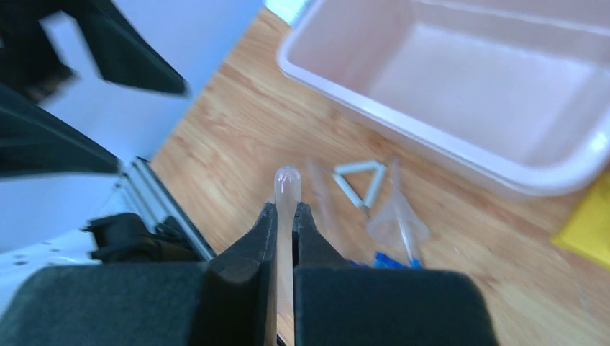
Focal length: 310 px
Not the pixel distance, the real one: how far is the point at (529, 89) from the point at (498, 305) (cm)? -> 23.1 centimeters
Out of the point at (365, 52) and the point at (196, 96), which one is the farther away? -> the point at (196, 96)
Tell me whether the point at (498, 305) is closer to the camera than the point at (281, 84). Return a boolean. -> true
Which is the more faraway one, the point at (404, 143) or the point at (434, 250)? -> the point at (404, 143)
